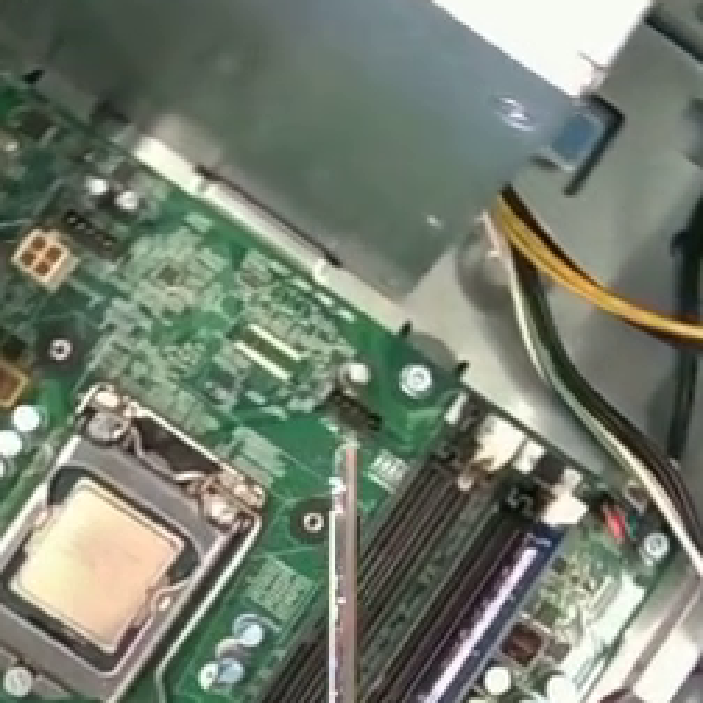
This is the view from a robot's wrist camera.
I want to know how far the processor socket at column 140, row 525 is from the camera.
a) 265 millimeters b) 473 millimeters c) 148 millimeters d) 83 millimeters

a)

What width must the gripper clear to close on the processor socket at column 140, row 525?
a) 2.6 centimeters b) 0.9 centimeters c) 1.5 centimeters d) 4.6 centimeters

d)

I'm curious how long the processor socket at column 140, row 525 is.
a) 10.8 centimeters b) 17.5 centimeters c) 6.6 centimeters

c)

